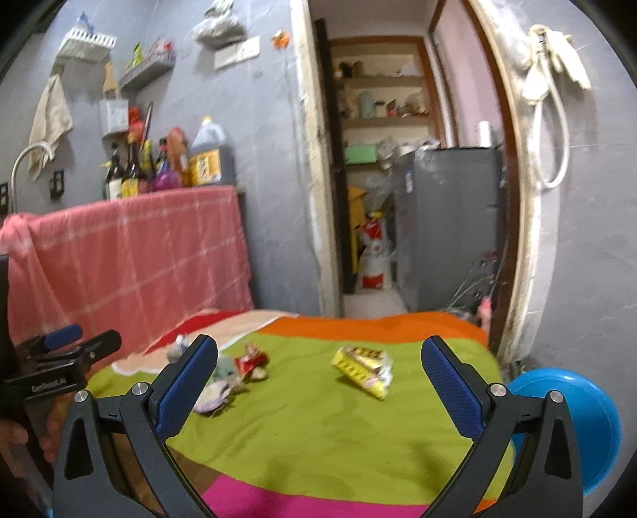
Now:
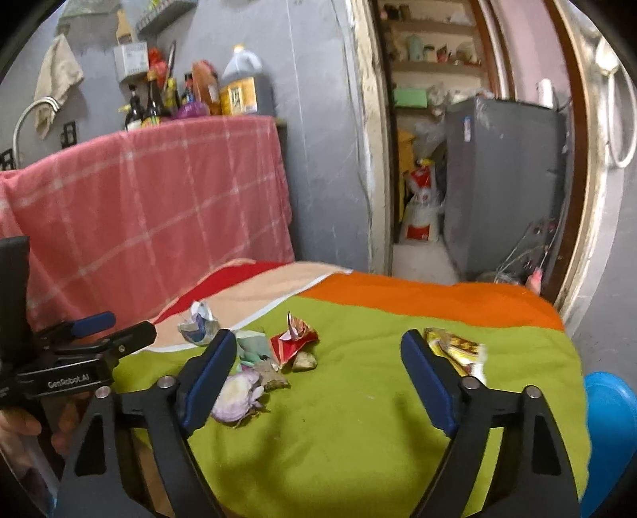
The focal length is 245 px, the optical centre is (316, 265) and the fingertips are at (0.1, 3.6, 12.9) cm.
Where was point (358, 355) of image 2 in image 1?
[298, 367]
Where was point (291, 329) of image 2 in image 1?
[248, 352]
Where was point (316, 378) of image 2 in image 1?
[267, 384]
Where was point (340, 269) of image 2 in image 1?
[287, 314]
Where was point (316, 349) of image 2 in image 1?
[267, 366]
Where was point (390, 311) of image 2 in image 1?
[322, 338]
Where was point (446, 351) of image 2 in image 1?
[356, 358]
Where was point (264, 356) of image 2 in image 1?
[230, 372]
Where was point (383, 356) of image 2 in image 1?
[316, 367]
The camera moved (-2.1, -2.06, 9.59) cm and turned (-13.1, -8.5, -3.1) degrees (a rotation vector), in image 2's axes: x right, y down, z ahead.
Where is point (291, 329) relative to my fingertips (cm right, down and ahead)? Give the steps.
Same point in image 1: (248, 352)
Lens distortion: too large to triangulate
Depth by eye: about 19.2 cm
Right of the camera = (x - centre x) * depth / focal length = (291 - 316) * 19.2 / 245 = -2.0 cm
Down from the camera = (y - centre y) * depth / focal length = (329 - 265) * 19.2 / 245 = 5.0 cm
Offset = (right, down, depth) - fingertips = (-2.0, 5.0, 19.2) - (0.1, 3.6, 12.9) = (-2.1, 1.4, 6.3) cm
If I closed now, would that point be between the fingertips? no
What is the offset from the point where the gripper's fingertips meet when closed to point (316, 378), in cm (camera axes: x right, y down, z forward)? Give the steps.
Same point in image 1: (267, 384)
Lens distortion: too large to triangulate
Depth by eye: about 18.7 cm
Right of the camera: about 0.0 cm
Down from the camera: about 9.3 cm
Offset = (right, down, depth) - fingertips = (0.0, 9.3, 18.7) - (0.1, 3.6, 12.9) = (-0.1, 5.7, 5.8) cm
If I closed now, would that point be between the fingertips? no
